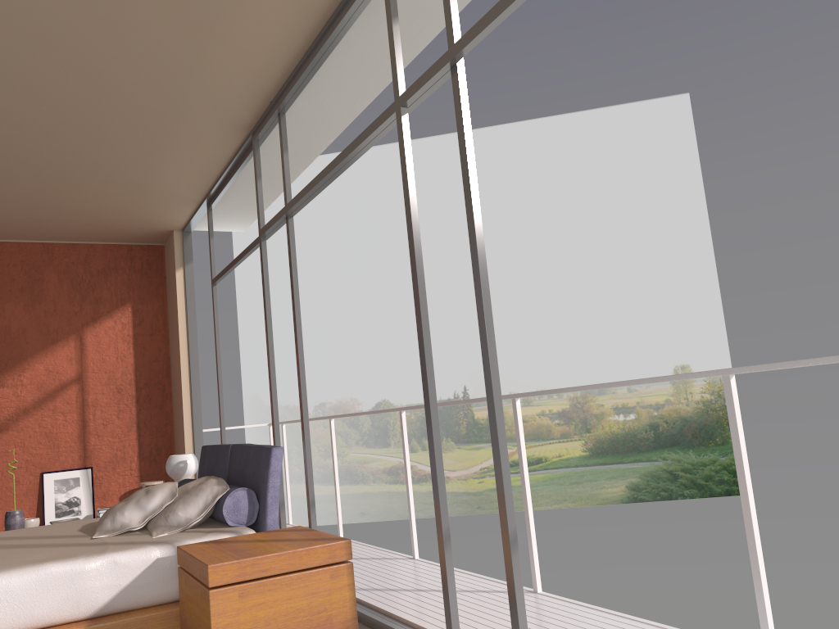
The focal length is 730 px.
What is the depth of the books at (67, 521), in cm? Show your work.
Edge pixels: (49, 523), (79, 518)
Real size ≈ 28.2 cm
Apparent size = sqrt((79 - 49)^2 + (523 - 518)^2) = 30 px
Depth = focal length * real size / apparent size = 730 * 28.2 / 30 = 686.2 cm
